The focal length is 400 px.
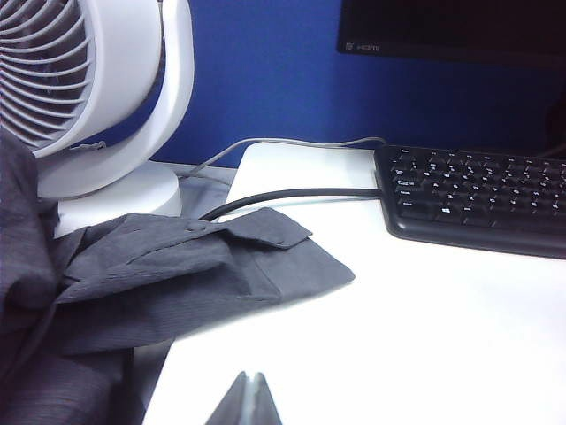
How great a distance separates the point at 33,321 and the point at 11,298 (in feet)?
0.07

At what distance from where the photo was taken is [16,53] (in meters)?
0.27

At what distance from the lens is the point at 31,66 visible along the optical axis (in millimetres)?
276

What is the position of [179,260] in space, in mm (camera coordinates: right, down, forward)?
(-64, 27, 231)

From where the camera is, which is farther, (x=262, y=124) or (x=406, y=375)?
(x=262, y=124)

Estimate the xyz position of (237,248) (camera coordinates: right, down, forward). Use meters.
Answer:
(-0.038, 0.025, 0.286)

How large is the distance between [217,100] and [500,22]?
336mm

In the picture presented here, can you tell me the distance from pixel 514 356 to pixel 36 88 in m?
0.36

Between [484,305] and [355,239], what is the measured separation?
0.11 meters

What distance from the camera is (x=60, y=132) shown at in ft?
0.97

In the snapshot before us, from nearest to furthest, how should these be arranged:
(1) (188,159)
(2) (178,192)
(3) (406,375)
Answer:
(3) (406,375) → (2) (178,192) → (1) (188,159)

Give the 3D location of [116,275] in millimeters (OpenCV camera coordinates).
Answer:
(-91, 33, 211)

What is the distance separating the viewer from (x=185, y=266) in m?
0.23

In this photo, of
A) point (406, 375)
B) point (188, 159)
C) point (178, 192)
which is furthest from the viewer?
point (188, 159)

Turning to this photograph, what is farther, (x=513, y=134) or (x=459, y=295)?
(x=513, y=134)

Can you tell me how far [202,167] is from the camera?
21.62 inches

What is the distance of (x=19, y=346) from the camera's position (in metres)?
0.17

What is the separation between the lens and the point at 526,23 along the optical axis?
1.177 ft

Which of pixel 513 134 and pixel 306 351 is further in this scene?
pixel 513 134

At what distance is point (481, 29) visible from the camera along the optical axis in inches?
14.28

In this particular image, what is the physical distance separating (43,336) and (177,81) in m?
0.24

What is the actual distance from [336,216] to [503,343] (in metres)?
0.17

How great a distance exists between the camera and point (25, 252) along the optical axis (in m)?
0.18
